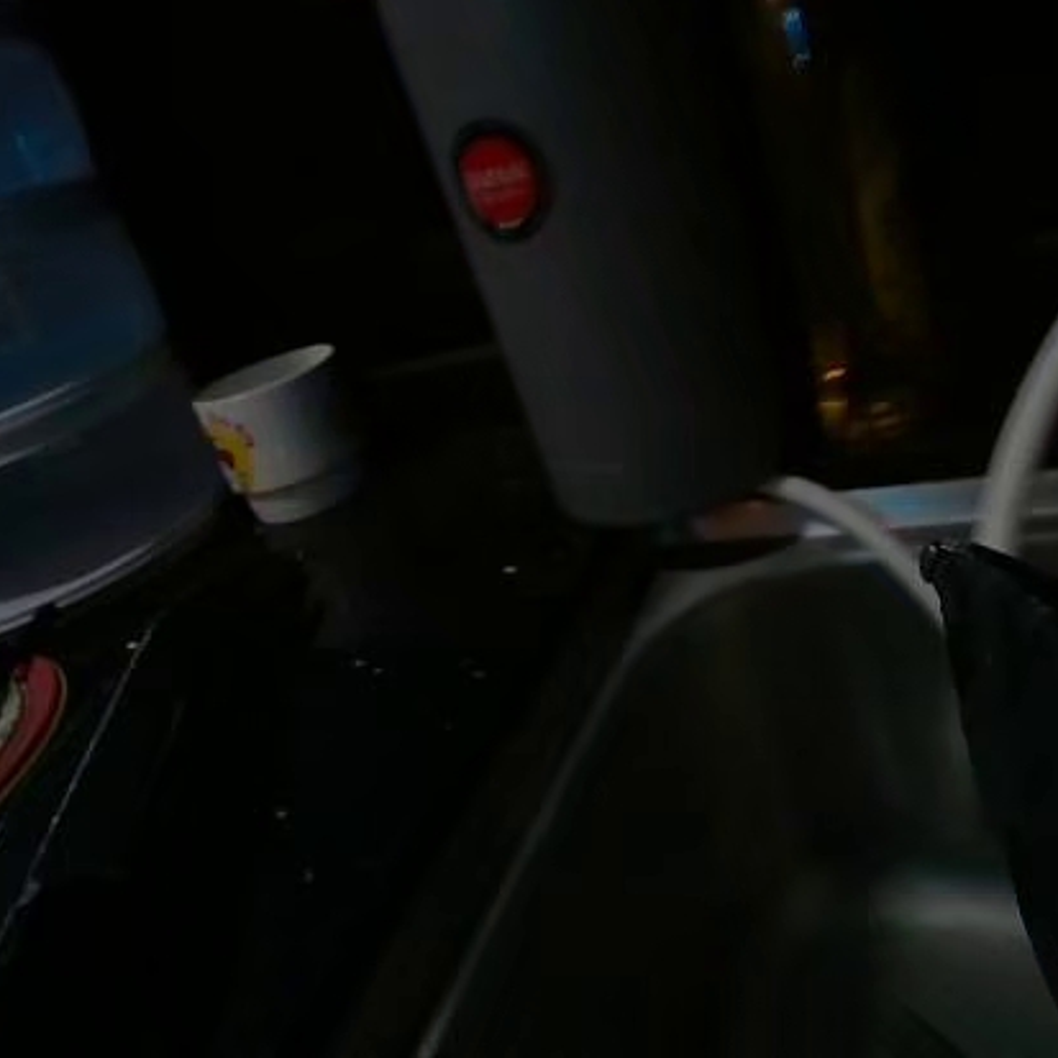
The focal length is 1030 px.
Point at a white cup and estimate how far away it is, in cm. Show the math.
Pixel: (275, 418)
Opposite edges: (221, 464), (344, 415)
Apparent span = √((344 - 221)² + (464 - 415)²) = 132 px
True span ≈ 7.6 cm
Depth = focal length · true span / apparent span = 1030 · 7.6 / 132 = 59.3 cm
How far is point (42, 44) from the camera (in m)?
0.585
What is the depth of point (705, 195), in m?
0.407
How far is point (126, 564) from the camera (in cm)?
57.2
